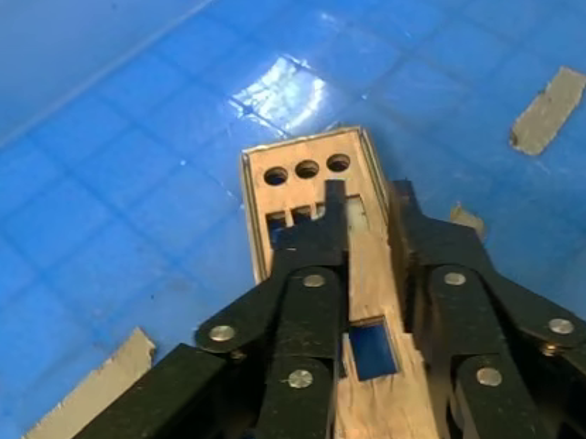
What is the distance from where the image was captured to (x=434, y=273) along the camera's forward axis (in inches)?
4.79

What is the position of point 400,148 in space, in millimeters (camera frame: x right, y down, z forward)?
(37, -24, 209)

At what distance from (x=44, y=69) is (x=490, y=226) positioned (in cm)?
17.1

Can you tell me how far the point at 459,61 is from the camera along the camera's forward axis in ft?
0.749

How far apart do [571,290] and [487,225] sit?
0.101ft

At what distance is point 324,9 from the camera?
0.257 meters

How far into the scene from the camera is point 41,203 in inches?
8.54

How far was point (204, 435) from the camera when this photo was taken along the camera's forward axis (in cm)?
9.8

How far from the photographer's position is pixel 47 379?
18.0cm

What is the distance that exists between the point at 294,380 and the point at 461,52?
176 mm

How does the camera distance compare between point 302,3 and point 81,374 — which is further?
point 302,3

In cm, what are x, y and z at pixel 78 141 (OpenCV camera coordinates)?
(-7.9, -2.9, 23.1)

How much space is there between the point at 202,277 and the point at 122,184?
5.0 centimetres

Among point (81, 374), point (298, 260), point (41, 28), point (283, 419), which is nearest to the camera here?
point (283, 419)

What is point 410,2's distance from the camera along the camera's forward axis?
0.826 feet

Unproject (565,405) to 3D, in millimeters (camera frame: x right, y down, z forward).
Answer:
(45, 30, 99)

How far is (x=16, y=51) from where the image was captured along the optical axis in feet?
0.724

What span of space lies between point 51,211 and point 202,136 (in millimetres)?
58

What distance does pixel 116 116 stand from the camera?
0.236 m

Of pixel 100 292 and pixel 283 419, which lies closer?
pixel 283 419

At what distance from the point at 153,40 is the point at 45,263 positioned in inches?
4.21

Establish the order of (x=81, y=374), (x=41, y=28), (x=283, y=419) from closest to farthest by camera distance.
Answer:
1. (x=283, y=419)
2. (x=81, y=374)
3. (x=41, y=28)

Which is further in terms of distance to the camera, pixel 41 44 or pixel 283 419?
pixel 41 44
